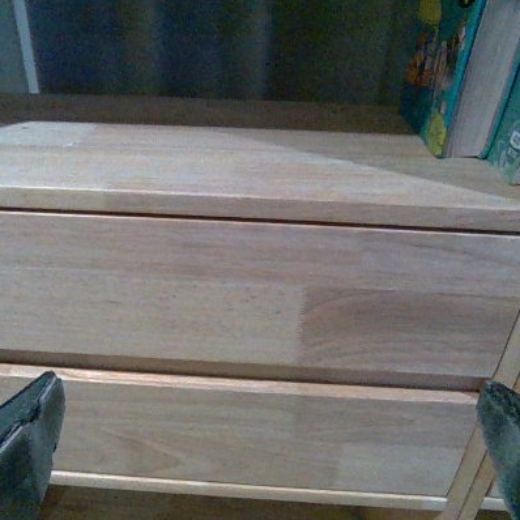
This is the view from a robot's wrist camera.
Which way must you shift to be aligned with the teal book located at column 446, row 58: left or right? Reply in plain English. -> Right, as far as I can tell.
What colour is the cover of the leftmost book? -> It is mostly teal, with a colourful illustration.
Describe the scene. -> A pale wooden piece of furniture with two wide, handleless drawer-like panels fills most of the view. Items stand at the right end of its top, and sunlight falls across part of the surface. Dark gripper fingers show at the lower left and right edges.
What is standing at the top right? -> Books are standing there.
